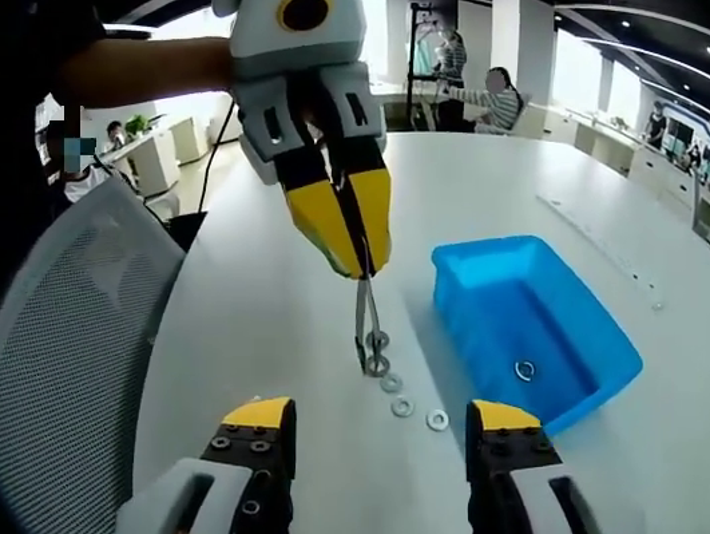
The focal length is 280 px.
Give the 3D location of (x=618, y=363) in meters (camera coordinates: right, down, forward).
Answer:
(0.197, 0.072, 0.134)

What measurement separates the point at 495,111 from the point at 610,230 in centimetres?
184.7

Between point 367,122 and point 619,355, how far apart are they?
240mm

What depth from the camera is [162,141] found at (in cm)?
250.0

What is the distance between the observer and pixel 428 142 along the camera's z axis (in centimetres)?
66.6

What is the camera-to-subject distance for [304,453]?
15.5 centimetres

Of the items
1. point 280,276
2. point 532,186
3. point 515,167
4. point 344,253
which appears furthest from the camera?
point 515,167

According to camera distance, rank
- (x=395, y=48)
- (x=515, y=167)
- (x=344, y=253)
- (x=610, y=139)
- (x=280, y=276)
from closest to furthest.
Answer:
(x=344, y=253)
(x=280, y=276)
(x=515, y=167)
(x=610, y=139)
(x=395, y=48)

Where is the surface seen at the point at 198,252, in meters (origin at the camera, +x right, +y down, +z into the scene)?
(-0.213, -0.021, 0.342)

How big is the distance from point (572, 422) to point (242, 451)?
16.0 cm

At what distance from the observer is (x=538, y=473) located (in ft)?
0.15

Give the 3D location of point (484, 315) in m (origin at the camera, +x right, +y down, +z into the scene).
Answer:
(0.115, 0.043, 0.231)

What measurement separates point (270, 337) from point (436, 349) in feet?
0.46

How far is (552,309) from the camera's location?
8.49 inches

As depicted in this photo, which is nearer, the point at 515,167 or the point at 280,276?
the point at 280,276

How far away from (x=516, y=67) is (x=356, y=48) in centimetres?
429.2

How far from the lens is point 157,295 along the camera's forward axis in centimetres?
28.5

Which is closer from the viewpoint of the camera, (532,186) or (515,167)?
(532,186)

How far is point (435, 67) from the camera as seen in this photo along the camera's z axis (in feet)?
4.92

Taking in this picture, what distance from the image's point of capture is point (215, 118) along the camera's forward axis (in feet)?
11.54

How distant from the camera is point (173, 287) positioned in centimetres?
29.1

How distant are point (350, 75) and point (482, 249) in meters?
0.18

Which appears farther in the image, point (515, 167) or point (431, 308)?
point (515, 167)
